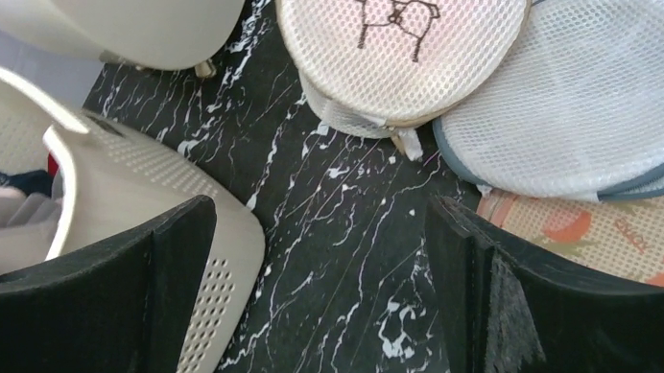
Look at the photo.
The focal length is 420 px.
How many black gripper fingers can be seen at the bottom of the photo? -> There are two black gripper fingers.
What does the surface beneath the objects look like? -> It is a dark, nearly black surface with white marble-like veins.
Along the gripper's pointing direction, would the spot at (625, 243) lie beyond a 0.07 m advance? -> No
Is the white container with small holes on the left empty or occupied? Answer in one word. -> Occupied
